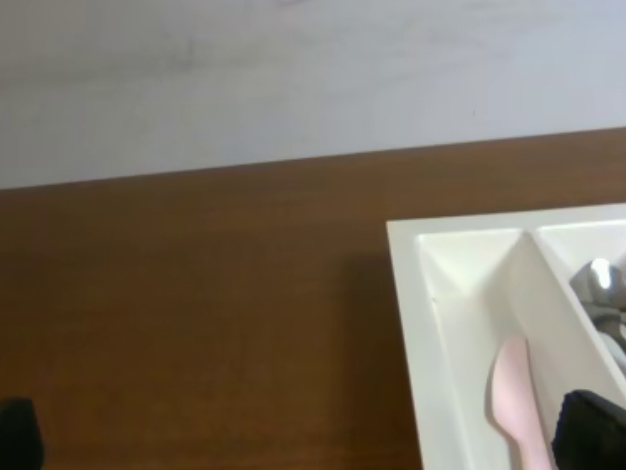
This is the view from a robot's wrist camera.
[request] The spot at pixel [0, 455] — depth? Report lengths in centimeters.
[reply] Approximately 8.3 cm
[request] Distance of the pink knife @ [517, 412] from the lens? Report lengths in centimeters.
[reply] Approximately 29.2 cm
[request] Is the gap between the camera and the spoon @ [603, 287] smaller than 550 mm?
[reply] Yep
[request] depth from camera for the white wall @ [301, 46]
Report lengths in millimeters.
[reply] Approximately 564 mm
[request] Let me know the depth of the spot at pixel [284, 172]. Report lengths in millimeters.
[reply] Approximately 599 mm
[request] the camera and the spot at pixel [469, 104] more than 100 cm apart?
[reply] Nope
